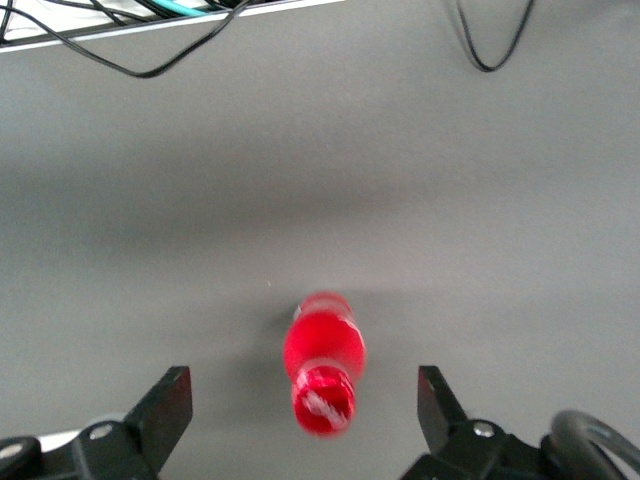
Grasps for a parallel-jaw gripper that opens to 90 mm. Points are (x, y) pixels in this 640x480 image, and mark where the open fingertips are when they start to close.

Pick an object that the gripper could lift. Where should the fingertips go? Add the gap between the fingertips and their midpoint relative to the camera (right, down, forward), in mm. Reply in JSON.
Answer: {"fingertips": [[298, 313], [355, 443]], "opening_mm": 73, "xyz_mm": [1, 70, 195]}

